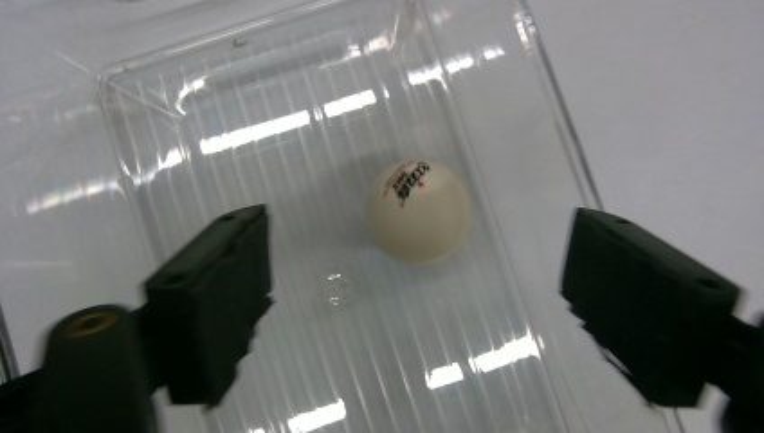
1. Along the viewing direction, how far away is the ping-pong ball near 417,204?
14.0 cm
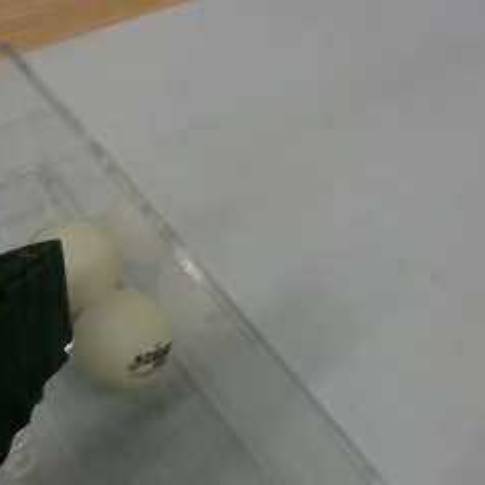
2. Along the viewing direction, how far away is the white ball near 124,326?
16.1 cm
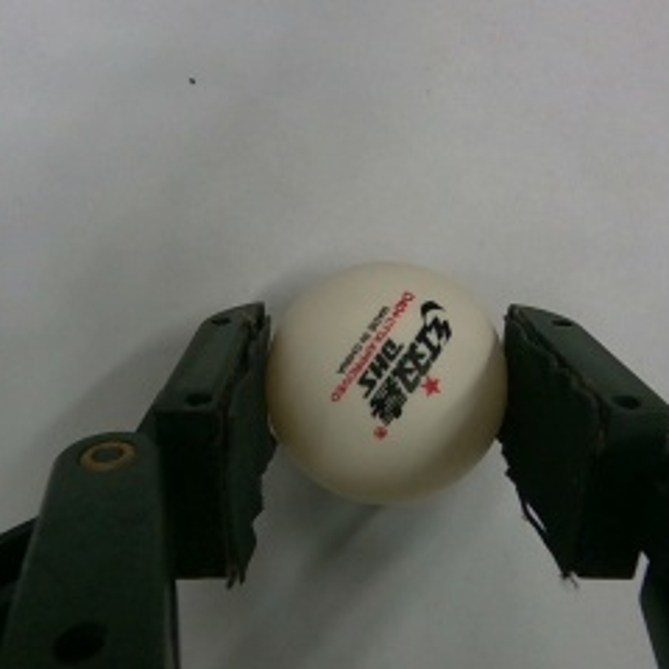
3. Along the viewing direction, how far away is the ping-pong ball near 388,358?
7.6 cm
